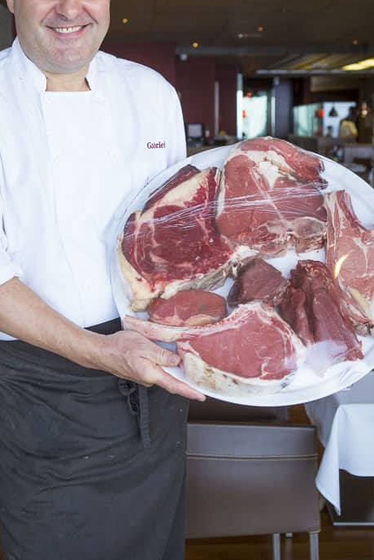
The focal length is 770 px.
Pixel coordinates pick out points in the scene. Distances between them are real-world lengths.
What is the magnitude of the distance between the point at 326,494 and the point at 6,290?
1.03 meters

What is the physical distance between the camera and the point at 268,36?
14.1 meters

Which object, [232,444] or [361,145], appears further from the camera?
[361,145]

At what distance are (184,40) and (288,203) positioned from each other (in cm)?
1420

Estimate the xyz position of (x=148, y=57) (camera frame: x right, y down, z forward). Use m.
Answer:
(-0.77, -4.43, 15.05)

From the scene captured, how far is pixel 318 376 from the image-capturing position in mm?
1189

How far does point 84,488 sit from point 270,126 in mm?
26797

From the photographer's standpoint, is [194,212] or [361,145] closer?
[194,212]

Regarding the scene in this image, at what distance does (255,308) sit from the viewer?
46.9 inches

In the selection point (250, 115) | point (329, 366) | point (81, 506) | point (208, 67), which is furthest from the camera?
point (250, 115)

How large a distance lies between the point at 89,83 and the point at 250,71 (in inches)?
885

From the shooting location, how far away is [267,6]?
34.3 ft

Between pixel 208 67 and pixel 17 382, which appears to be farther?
pixel 208 67

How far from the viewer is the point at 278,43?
15397 millimetres

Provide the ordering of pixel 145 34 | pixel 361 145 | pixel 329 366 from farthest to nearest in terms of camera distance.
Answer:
1. pixel 145 34
2. pixel 361 145
3. pixel 329 366

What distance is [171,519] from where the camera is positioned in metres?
1.53

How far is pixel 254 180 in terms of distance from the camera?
1256 millimetres

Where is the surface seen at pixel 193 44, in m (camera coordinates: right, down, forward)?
(0.13, -4.81, 15.42)

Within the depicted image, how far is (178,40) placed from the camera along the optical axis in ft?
48.3

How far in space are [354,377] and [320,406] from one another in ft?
2.80

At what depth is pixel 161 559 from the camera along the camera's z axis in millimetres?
1537

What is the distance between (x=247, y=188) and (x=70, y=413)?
20.0 inches

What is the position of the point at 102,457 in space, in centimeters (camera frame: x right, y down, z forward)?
(-15, 32, 140)
